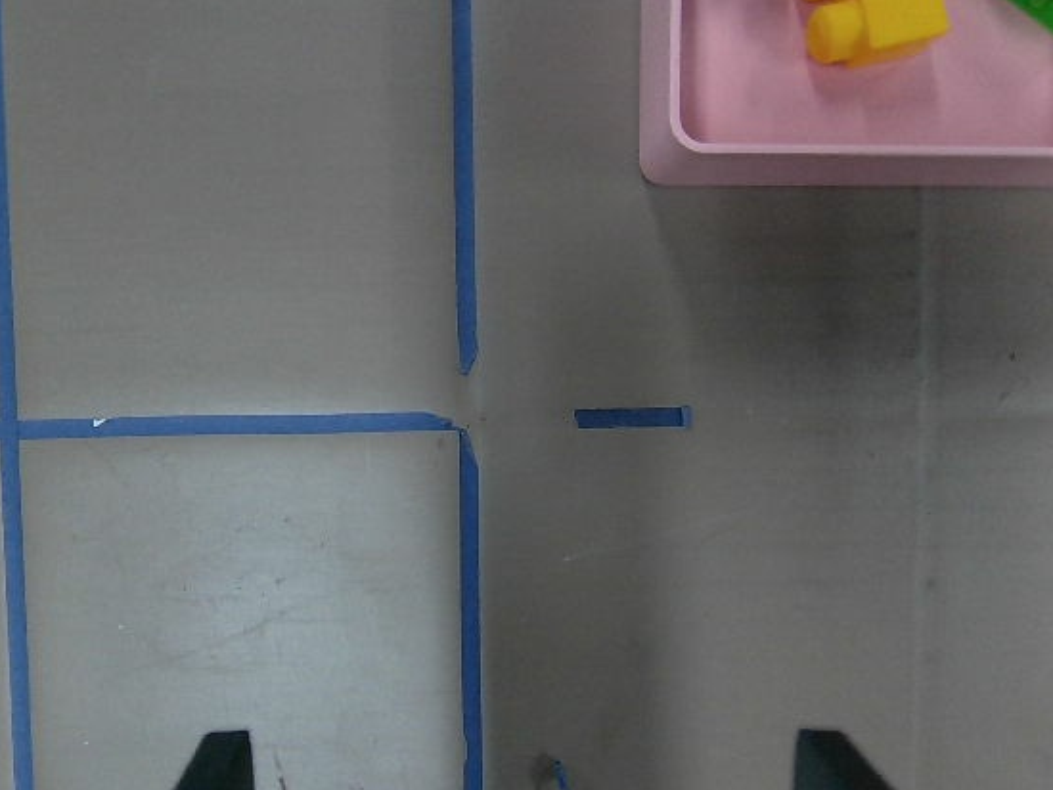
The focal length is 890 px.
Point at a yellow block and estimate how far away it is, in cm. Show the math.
Pixel: (883, 10)
Endpoints: (812, 14), (946, 14)
Size in the image = 946 − 812 = 134 px
True size ≈ 6.1 cm
Distance from the camera = focal length × true size ÷ size in the image = 890 × 6.1 ÷ 134 = 40.5 cm
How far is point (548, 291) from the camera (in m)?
0.460
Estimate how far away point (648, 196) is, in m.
0.458
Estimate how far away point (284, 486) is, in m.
0.466
